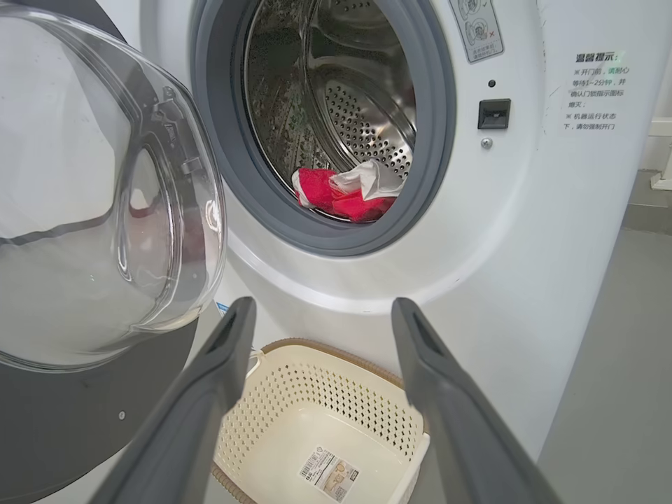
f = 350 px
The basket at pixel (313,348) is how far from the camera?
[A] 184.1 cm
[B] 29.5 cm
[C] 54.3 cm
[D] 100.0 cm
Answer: C
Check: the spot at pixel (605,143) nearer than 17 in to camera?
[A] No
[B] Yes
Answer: B
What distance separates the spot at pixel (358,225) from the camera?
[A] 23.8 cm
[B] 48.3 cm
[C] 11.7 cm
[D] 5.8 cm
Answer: B
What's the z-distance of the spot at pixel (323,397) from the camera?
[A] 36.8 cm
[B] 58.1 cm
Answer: B
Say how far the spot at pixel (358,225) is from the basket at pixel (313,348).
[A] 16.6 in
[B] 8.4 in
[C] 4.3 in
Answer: B
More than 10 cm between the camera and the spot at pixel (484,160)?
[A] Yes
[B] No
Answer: A
